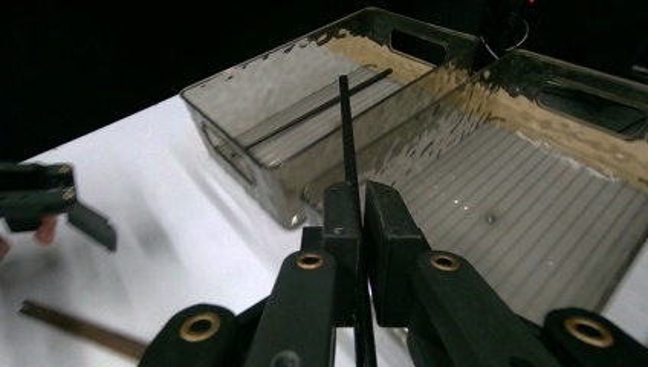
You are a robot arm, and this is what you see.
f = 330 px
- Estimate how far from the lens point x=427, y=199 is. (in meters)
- 0.290 meters
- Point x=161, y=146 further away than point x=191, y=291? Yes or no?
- yes
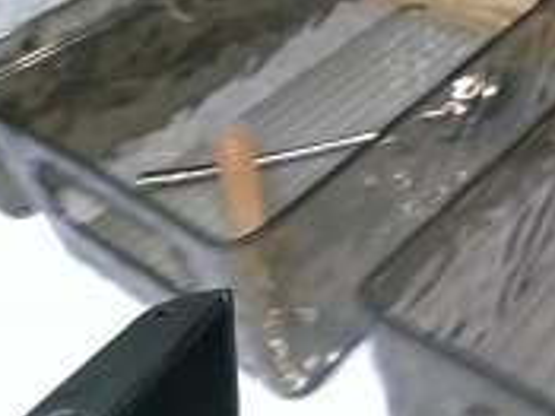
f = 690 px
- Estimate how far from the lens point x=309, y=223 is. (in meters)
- 0.202 meters
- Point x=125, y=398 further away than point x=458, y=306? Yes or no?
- no
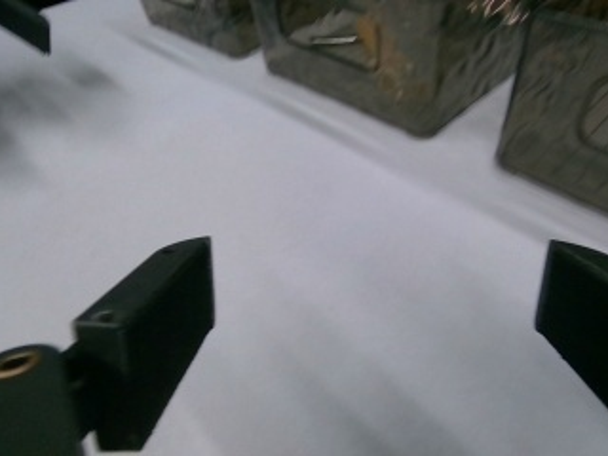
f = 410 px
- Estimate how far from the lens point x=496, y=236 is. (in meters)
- 0.177 meters
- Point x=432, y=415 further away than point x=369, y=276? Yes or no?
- no
